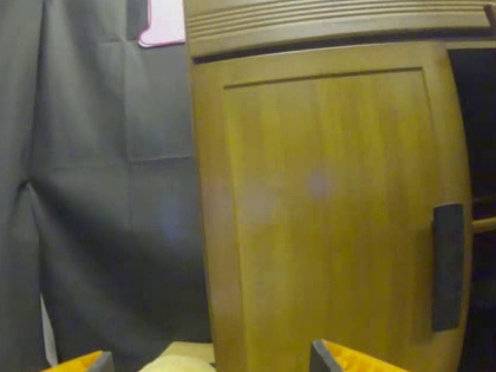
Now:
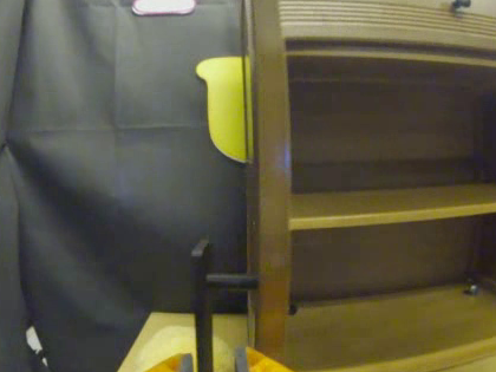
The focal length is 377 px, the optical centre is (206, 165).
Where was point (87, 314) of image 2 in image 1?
[110, 343]
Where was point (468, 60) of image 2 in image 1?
[448, 45]
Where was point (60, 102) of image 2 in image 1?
[76, 138]
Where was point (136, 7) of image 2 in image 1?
[142, 40]
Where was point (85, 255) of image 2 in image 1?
[106, 285]
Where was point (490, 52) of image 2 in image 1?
[476, 32]
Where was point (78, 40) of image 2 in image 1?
[89, 77]
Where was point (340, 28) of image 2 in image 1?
[283, 32]
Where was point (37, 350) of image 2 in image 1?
out of view
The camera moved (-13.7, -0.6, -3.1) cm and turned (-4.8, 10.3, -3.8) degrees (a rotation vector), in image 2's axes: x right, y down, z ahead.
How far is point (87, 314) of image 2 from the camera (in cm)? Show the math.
Match in image 1: (110, 343)
Lens distortion: too large to triangulate
Depth ≈ 93.8 cm
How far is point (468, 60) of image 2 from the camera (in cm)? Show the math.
Match in image 1: (448, 45)
Lens distortion: too large to triangulate
Depth ≈ 40.6 cm
